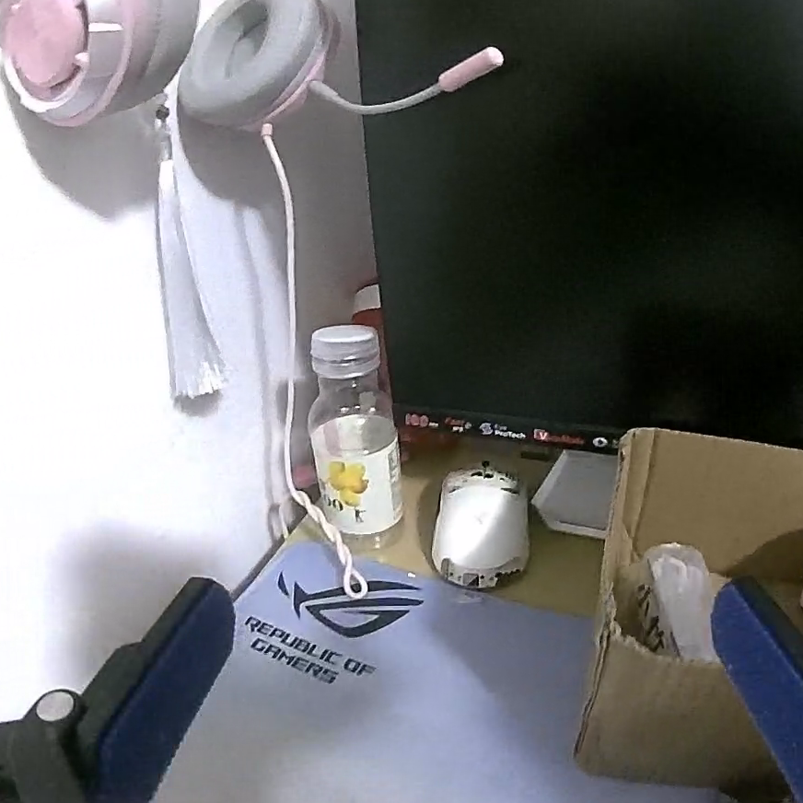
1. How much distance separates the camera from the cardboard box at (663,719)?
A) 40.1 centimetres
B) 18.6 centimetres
B) 18.6 centimetres
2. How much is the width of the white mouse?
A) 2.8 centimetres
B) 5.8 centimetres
B) 5.8 centimetres
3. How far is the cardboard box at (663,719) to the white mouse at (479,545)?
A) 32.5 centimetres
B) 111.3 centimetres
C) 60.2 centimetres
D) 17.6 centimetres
D) 17.6 centimetres
